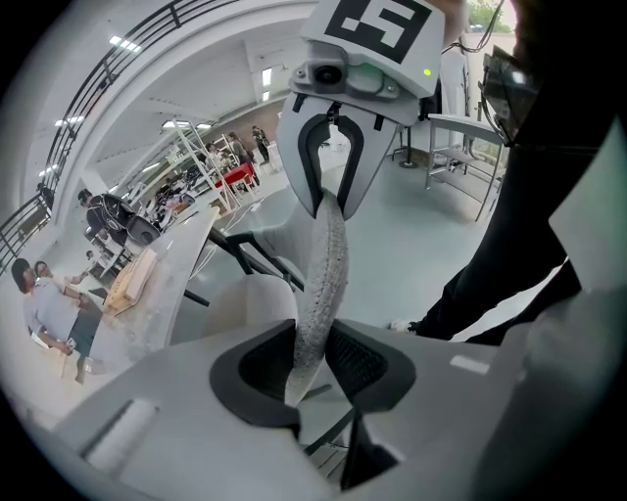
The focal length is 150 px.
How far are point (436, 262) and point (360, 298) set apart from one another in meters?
0.61

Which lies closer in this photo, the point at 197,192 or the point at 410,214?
the point at 410,214

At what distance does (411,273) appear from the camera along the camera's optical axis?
0.86 m

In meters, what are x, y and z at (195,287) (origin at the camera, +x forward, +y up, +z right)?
(1.362, -0.444, -1.249)

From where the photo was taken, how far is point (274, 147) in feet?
12.24

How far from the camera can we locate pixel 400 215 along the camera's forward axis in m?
1.21

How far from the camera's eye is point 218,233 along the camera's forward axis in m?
0.49

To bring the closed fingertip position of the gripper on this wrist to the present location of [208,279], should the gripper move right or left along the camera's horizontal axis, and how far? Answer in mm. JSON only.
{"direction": "left", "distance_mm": 1083}

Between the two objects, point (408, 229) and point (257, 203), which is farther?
point (257, 203)

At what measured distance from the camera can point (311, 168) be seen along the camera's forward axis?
4.74 inches

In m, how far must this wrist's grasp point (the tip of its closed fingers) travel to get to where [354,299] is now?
0.86

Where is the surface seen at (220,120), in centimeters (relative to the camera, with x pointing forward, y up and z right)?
(432.1, 511.2, -355.1)

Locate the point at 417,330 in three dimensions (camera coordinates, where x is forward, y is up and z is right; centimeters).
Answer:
(59.6, -42.8, 55.7)

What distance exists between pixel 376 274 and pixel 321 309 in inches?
38.04

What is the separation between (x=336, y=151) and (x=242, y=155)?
2.48 meters

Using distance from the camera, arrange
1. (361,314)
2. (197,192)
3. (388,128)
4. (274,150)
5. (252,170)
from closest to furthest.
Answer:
(388,128)
(361,314)
(197,192)
(252,170)
(274,150)

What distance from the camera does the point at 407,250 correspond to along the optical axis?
3.186 ft

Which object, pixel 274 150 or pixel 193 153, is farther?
pixel 274 150

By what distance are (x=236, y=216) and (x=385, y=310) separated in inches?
88.75

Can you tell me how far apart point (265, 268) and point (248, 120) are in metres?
6.91

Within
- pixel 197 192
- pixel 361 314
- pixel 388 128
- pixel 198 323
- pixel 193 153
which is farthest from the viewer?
pixel 197 192

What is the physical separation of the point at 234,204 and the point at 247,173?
647 millimetres

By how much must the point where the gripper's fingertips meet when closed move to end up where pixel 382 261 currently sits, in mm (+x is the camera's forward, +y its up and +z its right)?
(874, -52, 516)

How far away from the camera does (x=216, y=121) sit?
4228 millimetres

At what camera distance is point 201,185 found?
2.39 m

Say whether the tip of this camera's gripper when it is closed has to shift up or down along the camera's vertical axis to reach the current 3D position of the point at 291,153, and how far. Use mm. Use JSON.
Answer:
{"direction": "up", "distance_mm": 136}

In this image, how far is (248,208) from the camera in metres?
2.19
